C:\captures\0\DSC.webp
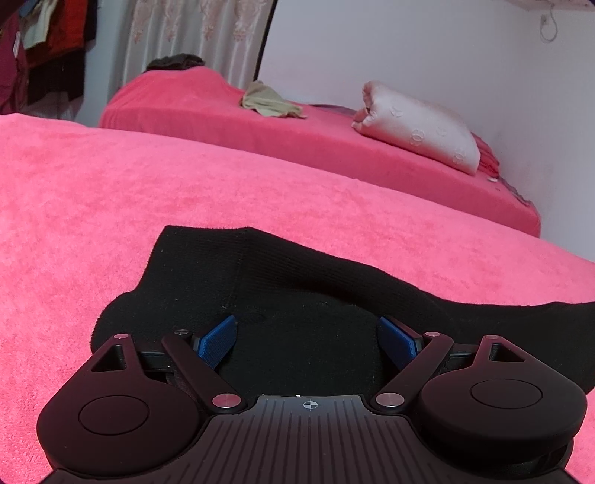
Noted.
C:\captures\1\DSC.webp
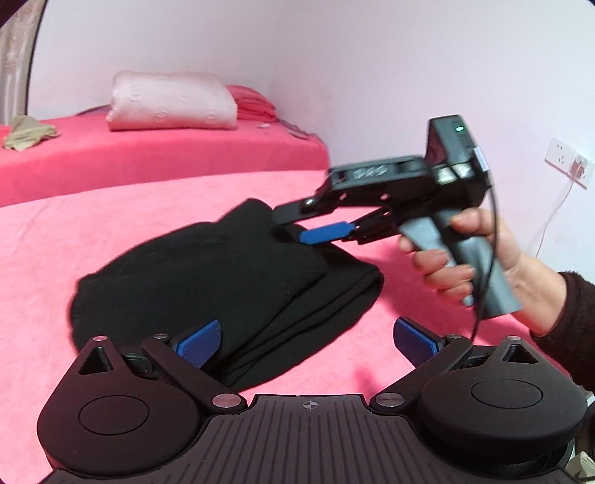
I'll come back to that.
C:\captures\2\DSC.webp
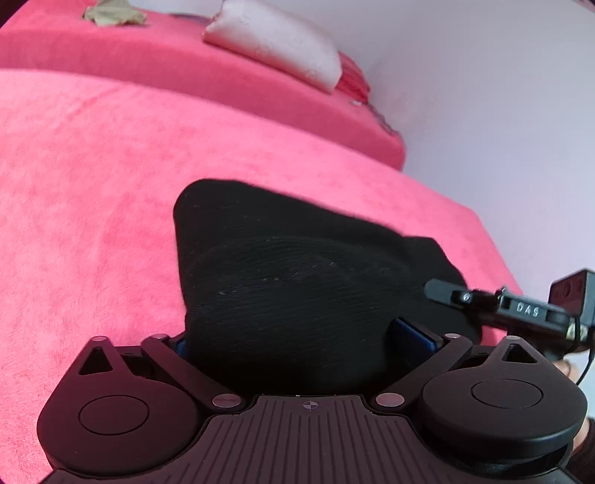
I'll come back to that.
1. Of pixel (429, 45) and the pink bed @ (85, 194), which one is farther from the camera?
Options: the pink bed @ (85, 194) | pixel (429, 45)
pixel (429, 45)
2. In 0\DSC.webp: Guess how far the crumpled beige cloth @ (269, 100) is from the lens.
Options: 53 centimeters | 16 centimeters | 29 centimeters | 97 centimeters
97 centimeters
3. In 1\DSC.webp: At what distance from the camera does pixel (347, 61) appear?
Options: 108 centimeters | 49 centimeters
108 centimeters
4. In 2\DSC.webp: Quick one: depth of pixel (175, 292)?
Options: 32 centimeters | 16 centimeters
16 centimeters
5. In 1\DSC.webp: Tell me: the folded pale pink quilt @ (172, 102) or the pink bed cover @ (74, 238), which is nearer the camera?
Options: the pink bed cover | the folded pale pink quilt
the pink bed cover
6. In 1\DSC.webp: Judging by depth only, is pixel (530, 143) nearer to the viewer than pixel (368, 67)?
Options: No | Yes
Yes
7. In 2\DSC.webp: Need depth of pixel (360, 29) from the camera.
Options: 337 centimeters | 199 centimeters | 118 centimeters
118 centimeters
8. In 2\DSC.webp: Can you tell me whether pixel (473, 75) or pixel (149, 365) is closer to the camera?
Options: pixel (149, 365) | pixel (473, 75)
pixel (149, 365)
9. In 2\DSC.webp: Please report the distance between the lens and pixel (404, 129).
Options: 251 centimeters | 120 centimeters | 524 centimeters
120 centimeters
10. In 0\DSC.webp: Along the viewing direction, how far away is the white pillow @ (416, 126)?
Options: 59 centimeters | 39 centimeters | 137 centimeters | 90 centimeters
90 centimeters
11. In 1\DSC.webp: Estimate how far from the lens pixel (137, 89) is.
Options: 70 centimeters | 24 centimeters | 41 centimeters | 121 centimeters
70 centimeters
